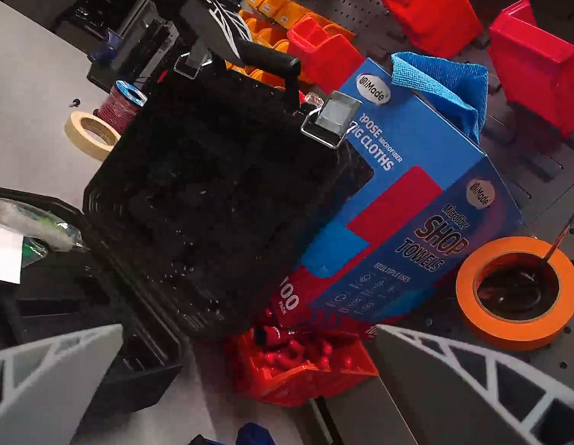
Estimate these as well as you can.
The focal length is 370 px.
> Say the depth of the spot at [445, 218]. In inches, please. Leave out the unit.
13.0
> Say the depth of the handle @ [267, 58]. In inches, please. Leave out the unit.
13.0
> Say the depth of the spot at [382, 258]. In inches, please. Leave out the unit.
13.4
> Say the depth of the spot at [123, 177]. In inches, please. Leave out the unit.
14.6
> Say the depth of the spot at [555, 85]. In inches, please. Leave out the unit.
13.8
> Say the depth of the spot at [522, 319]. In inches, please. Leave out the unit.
14.0
